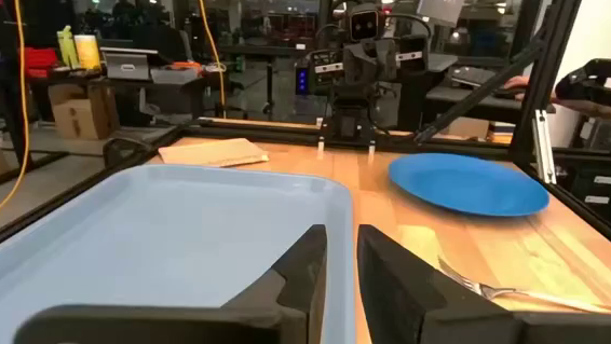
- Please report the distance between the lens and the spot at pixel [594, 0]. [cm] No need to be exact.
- About 271cm
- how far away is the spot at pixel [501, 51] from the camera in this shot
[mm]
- About 3512mm
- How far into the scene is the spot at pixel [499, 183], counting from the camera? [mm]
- About 614mm
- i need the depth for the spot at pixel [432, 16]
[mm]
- About 1161mm
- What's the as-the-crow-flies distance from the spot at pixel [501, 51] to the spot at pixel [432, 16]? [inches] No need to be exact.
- About 114in
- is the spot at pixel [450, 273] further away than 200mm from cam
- Yes
